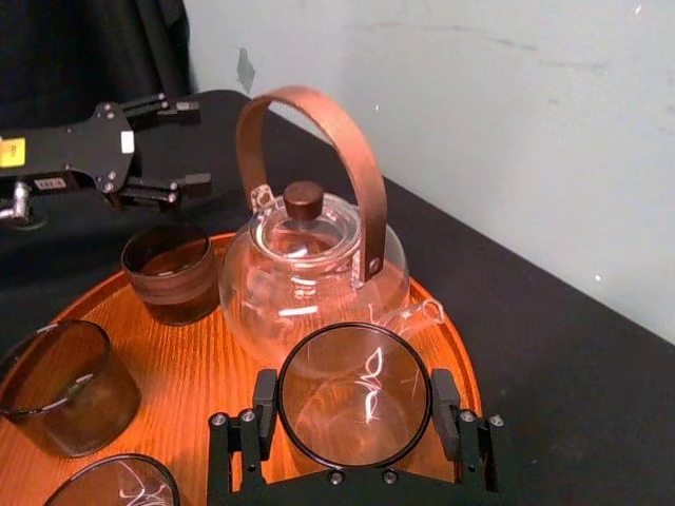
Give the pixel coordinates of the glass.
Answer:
(352, 359)

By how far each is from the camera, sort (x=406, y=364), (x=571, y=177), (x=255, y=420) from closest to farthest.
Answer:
(x=255, y=420), (x=406, y=364), (x=571, y=177)

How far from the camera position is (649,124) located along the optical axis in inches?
10.71

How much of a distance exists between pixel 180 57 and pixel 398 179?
70.2 cm

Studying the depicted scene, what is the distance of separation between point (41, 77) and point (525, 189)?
0.928 m

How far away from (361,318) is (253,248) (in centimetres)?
8.8

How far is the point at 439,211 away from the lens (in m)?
0.459

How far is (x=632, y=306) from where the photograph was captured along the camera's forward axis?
334 millimetres

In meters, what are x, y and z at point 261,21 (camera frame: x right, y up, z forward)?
(-0.118, 0.355, 0.615)

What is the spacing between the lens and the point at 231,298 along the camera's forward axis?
11.52 inches

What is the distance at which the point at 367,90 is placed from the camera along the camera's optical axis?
1.595ft

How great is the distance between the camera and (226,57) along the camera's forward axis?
774mm

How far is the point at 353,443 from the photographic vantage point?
19.1 cm

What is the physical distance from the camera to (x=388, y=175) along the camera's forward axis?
0.521 metres

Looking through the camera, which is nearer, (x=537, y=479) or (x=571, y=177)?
(x=537, y=479)

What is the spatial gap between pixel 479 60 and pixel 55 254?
452 mm

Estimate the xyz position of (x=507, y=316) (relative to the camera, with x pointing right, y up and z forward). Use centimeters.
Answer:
(13.9, -4.8, 34.2)

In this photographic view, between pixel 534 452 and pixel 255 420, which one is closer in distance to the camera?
pixel 255 420
